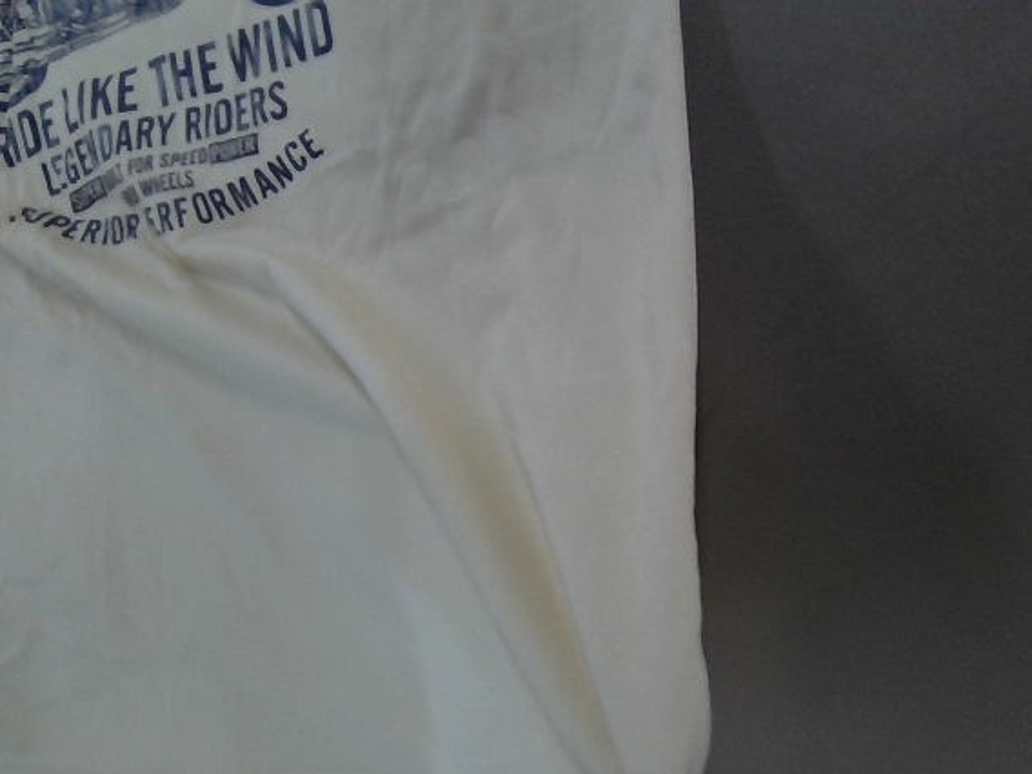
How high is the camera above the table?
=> 24.6 cm.
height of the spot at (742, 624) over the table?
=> 0.0 cm.
